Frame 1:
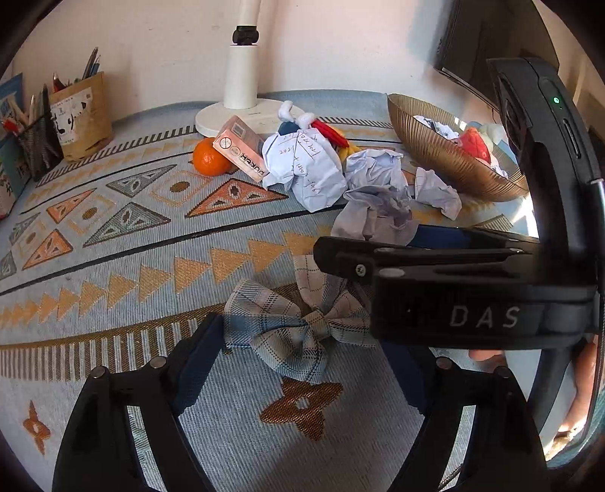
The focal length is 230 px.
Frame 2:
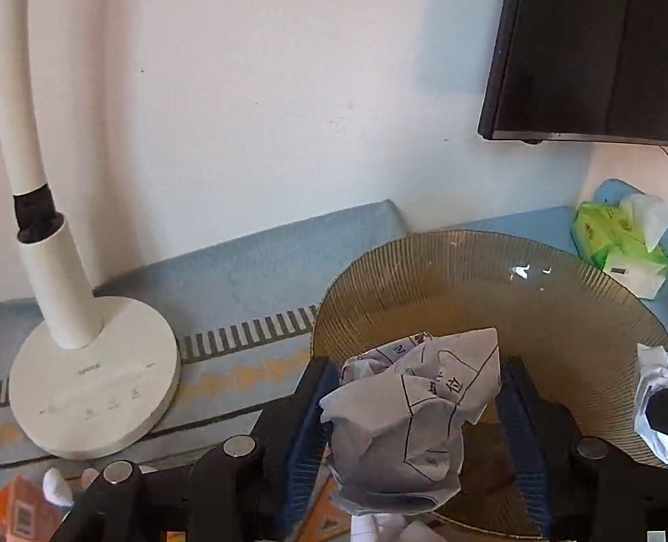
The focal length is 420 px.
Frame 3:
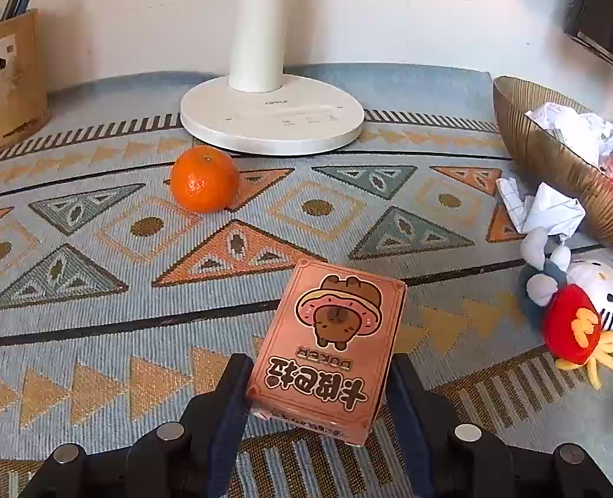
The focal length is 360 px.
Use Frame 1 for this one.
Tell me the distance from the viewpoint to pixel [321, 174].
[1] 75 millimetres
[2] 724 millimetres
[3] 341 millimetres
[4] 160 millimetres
4
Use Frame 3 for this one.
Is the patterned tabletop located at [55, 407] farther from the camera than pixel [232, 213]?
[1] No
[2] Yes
1
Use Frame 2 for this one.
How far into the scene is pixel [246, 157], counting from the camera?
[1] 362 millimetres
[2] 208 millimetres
1
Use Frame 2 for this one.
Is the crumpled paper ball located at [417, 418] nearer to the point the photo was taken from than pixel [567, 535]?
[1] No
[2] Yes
1
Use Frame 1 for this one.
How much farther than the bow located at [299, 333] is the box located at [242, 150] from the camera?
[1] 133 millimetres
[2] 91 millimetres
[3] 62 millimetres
3
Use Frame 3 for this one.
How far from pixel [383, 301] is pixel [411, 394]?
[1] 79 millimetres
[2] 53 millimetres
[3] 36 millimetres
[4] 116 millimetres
3
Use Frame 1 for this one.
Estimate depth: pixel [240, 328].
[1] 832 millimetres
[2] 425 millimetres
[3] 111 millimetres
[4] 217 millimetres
3
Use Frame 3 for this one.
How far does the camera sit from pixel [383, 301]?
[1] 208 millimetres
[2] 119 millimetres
2
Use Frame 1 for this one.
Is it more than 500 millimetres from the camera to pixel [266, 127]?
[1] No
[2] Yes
1
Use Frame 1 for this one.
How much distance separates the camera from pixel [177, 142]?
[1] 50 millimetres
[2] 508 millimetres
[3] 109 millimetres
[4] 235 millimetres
4
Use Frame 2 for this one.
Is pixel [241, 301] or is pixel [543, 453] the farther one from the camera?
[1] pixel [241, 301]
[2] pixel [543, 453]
1
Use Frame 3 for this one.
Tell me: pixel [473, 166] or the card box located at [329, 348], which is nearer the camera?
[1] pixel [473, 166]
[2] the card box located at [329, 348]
2
